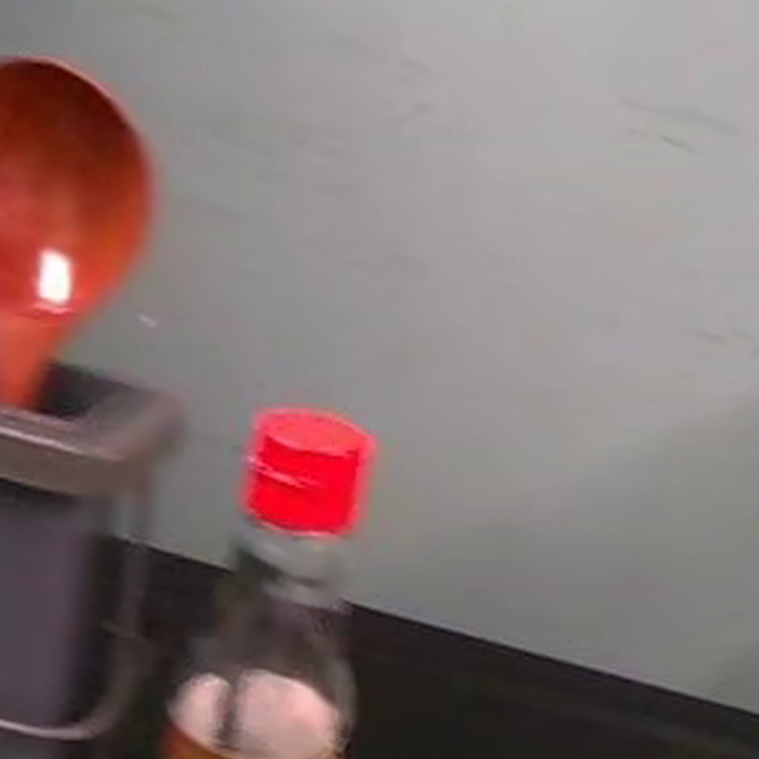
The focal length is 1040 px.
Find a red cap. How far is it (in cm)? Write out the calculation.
Location: (309, 454)
Edge pixels: (249, 462), (361, 479)
Size in the image = sqrt((361 - 249)^2 + (479 - 462)^2) = 113 px
Actual size: about 2.8 cm
Distance = focal length * actual size / size in the image = 1040 * 2.8 / 113 = 25.8 cm
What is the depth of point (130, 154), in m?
0.269
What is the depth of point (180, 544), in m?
0.881
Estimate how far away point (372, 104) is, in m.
0.754
